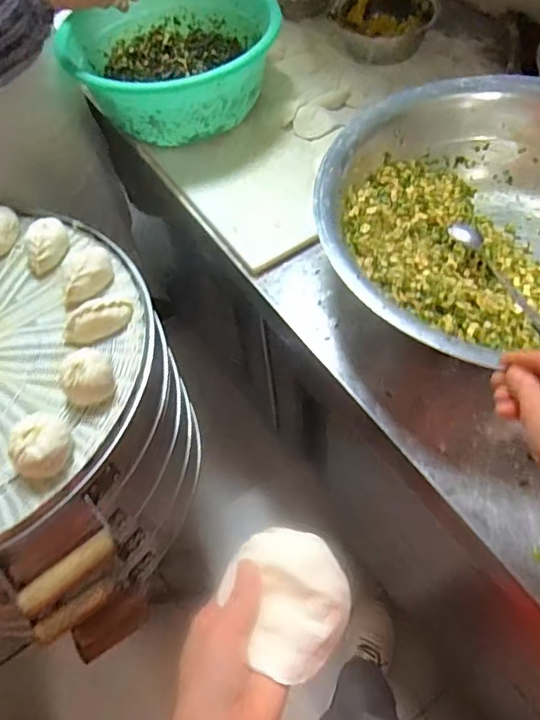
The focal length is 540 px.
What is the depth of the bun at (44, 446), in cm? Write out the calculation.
Opposite edges: (40, 412), (40, 481)
Physical span ≈ 8.0 cm
Span in pixels = 481 - 412 = 69 px
Depth = focal length · physical span / span in pixels = 540 · 8.0 / 69 = 62.6 cm
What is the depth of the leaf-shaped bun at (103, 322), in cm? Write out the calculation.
Opposite edges: (63, 334), (133, 307)
Physical span ≈ 10.1 cm
Span in pixels = √((133 - 63)² + (334 - 307)²) = 75 px
Depth = focal length · physical span / span in pixels = 540 · 10.1 / 75 = 72.7 cm
